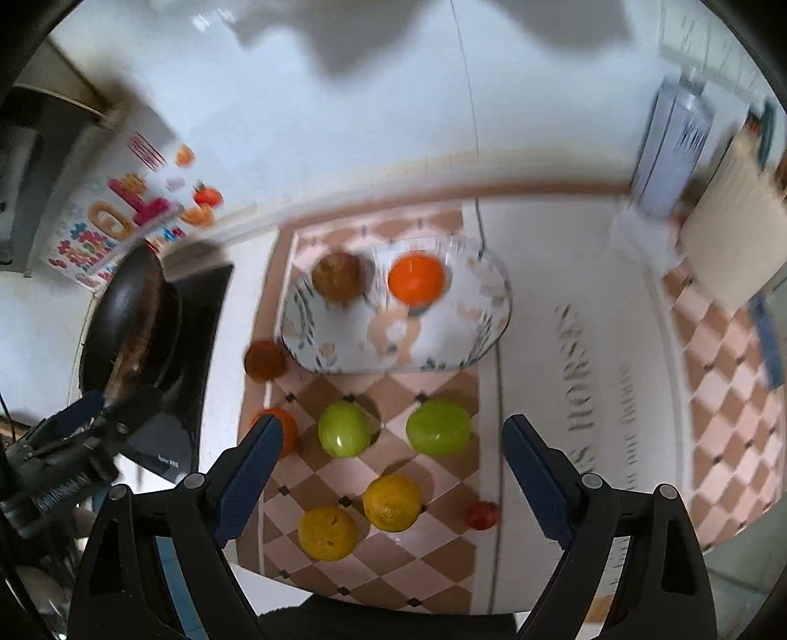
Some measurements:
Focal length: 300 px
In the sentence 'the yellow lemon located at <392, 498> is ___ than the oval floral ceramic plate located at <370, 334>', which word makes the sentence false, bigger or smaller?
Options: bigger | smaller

bigger

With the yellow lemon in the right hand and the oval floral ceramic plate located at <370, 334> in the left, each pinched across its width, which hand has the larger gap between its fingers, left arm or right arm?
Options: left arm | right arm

left arm

